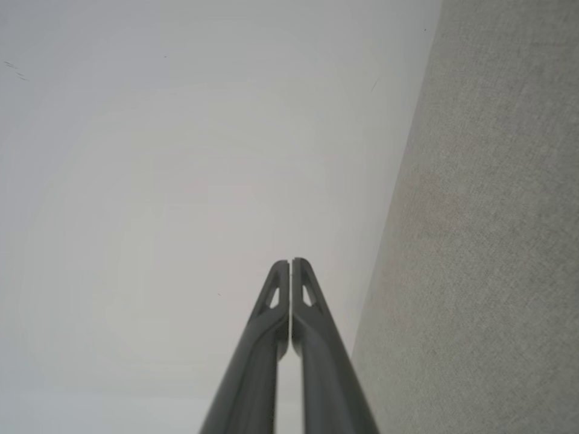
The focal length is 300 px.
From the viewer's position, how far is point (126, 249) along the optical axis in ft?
2.250

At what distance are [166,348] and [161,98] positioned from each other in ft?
2.254

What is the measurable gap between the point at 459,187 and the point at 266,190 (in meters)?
0.424

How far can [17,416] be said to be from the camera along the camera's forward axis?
97.3 cm

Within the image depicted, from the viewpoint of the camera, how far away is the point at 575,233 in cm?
14.3

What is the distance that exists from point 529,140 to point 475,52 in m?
0.106

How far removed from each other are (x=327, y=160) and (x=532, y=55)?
16.43 inches

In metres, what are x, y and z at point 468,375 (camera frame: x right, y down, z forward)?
(0.133, 0.118, 0.221)

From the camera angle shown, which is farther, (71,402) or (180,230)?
(71,402)

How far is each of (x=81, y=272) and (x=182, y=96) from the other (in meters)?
0.510

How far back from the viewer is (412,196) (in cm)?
34.3

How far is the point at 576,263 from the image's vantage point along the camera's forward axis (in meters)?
0.142

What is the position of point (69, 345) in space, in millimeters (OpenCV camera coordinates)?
(-669, 391, 886)

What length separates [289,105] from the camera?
53.8 cm

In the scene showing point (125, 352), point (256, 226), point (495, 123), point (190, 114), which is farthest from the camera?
point (125, 352)

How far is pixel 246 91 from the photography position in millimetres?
528

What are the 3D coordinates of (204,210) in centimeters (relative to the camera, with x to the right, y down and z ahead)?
(-18.4, -1.5, 64.9)

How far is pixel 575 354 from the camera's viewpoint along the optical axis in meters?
0.142

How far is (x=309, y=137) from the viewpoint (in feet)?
1.854

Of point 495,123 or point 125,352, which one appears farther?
point 125,352

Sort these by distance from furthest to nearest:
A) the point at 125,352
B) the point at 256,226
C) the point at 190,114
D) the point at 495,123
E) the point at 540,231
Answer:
the point at 125,352, the point at 256,226, the point at 190,114, the point at 495,123, the point at 540,231

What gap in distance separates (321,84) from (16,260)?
83.6cm

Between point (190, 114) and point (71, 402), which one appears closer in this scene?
point (190, 114)
